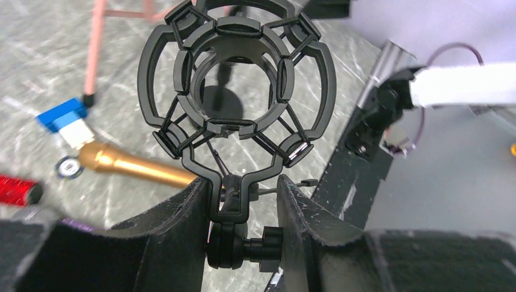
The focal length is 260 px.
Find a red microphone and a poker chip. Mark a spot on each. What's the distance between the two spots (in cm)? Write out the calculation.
Red microphone: pixel (20, 191), depth ≈ 35.9 cm
Poker chip: pixel (69, 167), depth ≈ 41.6 cm
Gap in the image plane ≈ 3.9 cm
Depth gap = 41.6 − 35.9 = 5.7 cm
Total distance = √(gap in the image plane² + depth gap²) = √(3.9² + 5.7²) = 6.9 cm
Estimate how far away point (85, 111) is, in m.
0.45
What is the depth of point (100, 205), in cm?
40.9
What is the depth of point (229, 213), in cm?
12.5
